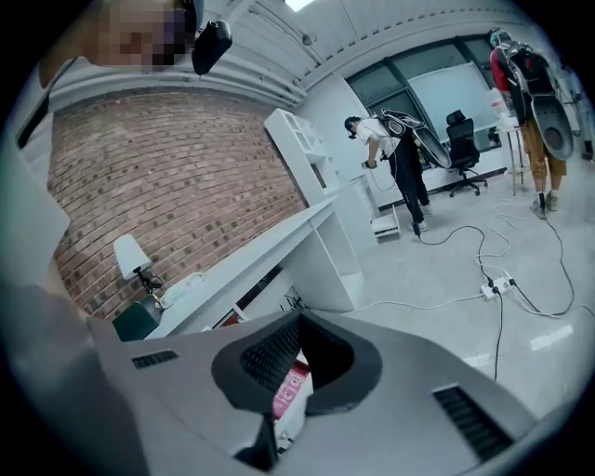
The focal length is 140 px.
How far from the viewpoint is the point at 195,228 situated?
84.6 cm

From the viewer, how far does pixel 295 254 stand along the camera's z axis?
96.1cm

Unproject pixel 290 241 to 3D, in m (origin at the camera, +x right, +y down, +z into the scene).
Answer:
(-0.043, 0.013, 0.578)

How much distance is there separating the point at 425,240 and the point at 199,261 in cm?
202.4

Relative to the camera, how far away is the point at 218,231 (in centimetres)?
97.1

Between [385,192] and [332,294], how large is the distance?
8.028 ft

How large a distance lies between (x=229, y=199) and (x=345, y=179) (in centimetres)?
235.6

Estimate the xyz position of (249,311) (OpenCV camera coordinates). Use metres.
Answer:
(-0.330, 0.476, 0.819)

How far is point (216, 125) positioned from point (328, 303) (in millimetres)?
1997

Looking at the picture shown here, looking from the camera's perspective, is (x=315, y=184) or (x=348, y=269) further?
(x=315, y=184)

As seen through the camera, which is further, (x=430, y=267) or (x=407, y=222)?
(x=407, y=222)

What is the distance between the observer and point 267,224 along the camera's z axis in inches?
52.41

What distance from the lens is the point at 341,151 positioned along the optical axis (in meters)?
2.456

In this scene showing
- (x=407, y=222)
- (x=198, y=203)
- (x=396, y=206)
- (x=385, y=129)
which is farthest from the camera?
(x=396, y=206)

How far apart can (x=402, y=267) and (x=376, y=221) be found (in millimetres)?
800

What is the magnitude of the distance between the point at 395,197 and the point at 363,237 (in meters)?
1.602

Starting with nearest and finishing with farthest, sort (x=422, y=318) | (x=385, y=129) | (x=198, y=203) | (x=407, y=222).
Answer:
(x=422, y=318) < (x=198, y=203) < (x=385, y=129) < (x=407, y=222)

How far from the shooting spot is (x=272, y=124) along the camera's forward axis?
148.4 centimetres

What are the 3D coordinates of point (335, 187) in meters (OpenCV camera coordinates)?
(0.454, -0.675, 1.780)

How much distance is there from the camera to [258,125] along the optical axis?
1548mm

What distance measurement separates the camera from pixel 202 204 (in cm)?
90.6

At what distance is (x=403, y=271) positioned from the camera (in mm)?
1029

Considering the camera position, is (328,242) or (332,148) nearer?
(328,242)
